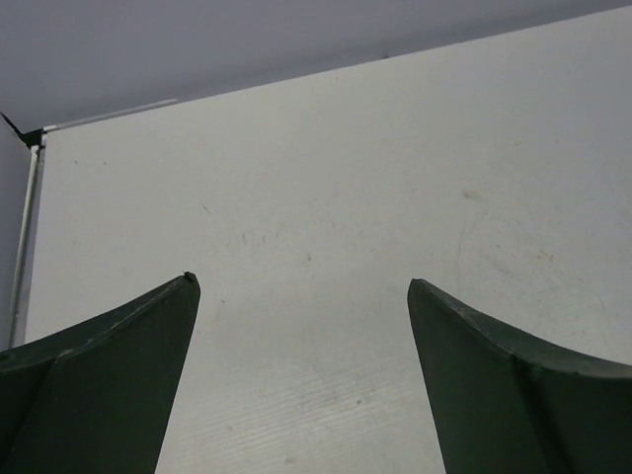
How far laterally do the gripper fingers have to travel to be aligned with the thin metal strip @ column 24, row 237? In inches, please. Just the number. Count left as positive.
13.1

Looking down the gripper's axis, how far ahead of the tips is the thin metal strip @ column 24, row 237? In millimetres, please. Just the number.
198

